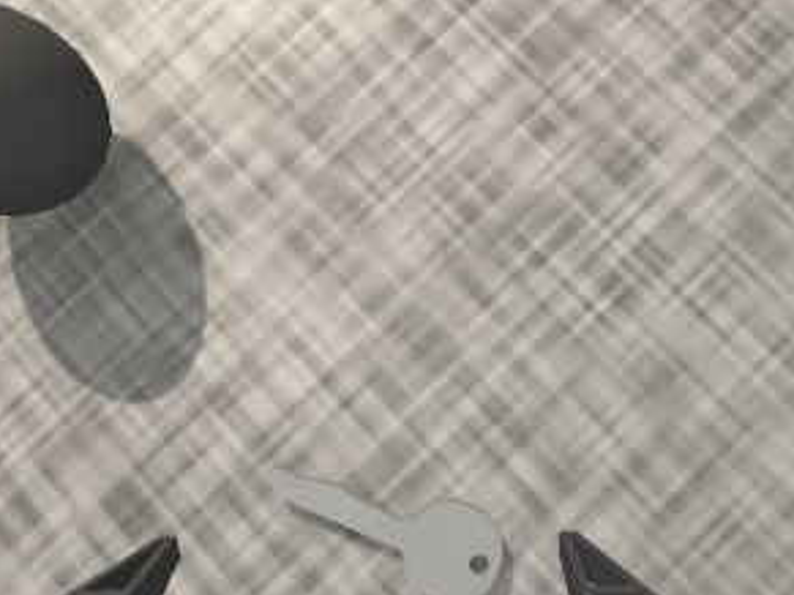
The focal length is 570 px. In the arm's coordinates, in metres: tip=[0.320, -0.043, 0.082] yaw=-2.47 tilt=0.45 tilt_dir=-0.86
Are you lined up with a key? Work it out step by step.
Key: at (418, 536)
Spot straight below the gripper: (374, 530)
Offset right in the image ≈ 0.009 m
Offset up in the image ≈ -0.002 m
Image right, in the arm's axes = (cos(yaw), sin(yaw)) = (cos(-2.47), sin(-2.47)) = (-0.783, -0.622)
Image up, in the arm's axes = (-sin(yaw), cos(yaw)) = (0.622, -0.783)
Move = offset right × image right + offset up × image up = 0.009 × (-0.783, -0.622) + (-0.002) × (0.622, -0.783) = (-0.008, -0.004) m
Goal = tip + move = (0.320, -0.043) + (-0.008, -0.004) = (0.312, -0.047) m
Distance to move = √((-0.008)² + (-0.004)²) = 0.009 m
Lined up (within 0.02 m)? 0.009 < 0.02, so yes
